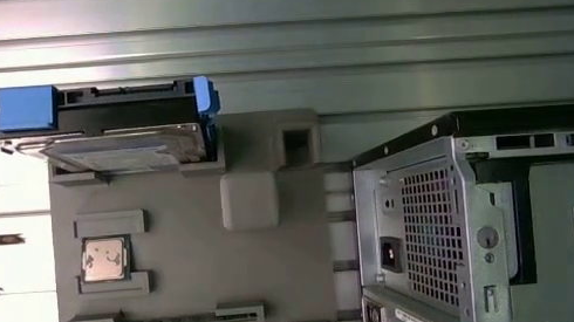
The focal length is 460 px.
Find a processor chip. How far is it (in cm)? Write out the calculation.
Pixel: (106, 254)
Opposite edges: (82, 260), (127, 260)
Size in pixels = 127 - 82 = 45 px
Real size ~ 3.4 cm
Depth = focal length * real size / size in pixels = 460 * 3.4 / 45 = 34.8 cm
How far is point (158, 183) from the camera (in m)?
0.366
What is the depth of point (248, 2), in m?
0.383
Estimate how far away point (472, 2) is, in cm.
38.6
